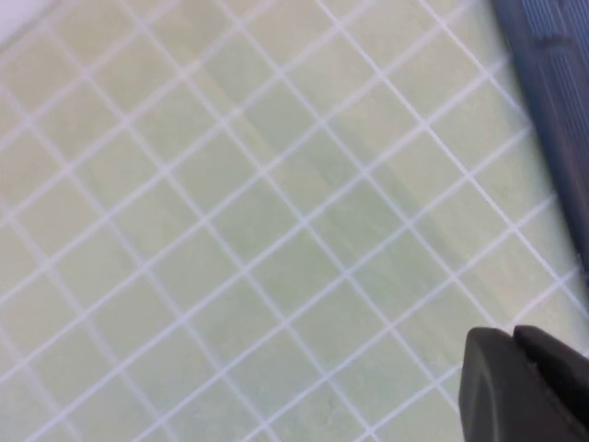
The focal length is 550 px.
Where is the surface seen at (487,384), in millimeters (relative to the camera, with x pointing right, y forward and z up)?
(34, 97, -27)

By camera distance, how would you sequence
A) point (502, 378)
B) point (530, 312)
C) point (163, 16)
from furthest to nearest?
point (163, 16), point (530, 312), point (502, 378)

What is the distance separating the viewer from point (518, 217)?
35.0 cm

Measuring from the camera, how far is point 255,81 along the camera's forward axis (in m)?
0.374

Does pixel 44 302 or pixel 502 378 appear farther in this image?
pixel 44 302

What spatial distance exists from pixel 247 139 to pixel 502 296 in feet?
0.625

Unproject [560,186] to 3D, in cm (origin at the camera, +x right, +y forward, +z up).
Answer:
(16.7, 34.7, 2.6)

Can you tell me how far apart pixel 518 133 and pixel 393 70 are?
3.51 inches

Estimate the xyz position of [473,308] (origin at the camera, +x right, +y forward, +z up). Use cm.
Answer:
(11.3, 34.5, -5.0)

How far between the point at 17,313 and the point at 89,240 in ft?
0.219

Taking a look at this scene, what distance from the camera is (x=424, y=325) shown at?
34.6 cm

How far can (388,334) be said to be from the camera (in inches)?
13.67

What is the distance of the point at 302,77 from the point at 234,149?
0.217ft

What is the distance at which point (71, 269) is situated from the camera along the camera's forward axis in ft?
1.209

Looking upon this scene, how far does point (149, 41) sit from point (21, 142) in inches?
4.35

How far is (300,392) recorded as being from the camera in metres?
0.347

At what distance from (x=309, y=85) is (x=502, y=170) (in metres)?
0.136

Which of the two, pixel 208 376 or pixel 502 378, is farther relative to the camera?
pixel 208 376

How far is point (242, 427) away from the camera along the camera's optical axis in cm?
34.7

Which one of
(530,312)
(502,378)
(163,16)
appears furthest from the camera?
(163,16)

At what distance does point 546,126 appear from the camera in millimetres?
351

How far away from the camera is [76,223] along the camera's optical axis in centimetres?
37.2
